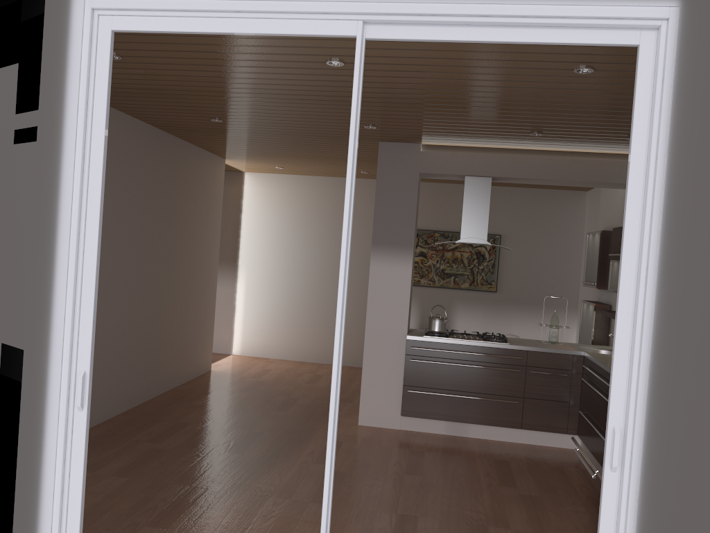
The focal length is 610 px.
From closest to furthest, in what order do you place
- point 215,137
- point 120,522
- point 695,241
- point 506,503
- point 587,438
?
point 695,241 → point 120,522 → point 506,503 → point 587,438 → point 215,137

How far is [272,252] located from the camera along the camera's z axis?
29.5 feet

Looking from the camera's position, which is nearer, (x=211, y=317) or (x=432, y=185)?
(x=211, y=317)

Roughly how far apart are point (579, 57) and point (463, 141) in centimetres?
243

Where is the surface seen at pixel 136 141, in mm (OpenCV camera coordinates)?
(-1984, -1138, 5593)

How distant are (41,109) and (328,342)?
6.65m

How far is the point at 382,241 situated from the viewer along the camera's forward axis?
5.82 meters

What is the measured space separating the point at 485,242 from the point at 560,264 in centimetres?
313

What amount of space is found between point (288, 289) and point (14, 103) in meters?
6.50

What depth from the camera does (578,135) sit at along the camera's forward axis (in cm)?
491

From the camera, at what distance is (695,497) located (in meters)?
2.21

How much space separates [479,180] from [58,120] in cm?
401

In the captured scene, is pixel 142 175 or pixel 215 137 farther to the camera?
pixel 215 137

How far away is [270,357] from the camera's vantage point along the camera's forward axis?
9022mm

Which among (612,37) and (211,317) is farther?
(211,317)

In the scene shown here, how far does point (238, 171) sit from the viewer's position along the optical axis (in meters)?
9.06

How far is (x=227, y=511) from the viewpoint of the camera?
12.4ft

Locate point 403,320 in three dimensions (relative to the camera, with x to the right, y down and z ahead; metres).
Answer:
(0.46, 0.51, 5.80)

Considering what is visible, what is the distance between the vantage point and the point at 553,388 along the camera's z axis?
5.54 meters

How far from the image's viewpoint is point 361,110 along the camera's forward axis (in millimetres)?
4581

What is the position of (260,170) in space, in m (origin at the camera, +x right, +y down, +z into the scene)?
(-1.34, -1.36, 8.71)

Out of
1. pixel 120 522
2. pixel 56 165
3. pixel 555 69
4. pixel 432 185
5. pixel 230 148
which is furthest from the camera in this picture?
pixel 432 185

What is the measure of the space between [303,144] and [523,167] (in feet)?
7.23
